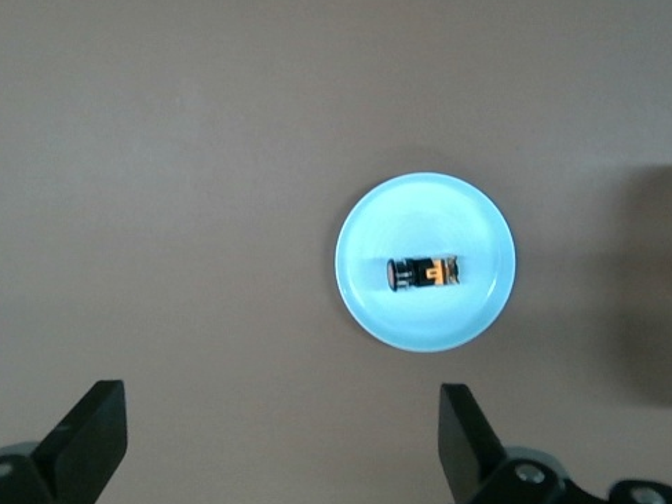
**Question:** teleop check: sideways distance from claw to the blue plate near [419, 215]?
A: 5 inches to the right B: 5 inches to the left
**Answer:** A

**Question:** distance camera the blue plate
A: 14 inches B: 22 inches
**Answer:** B

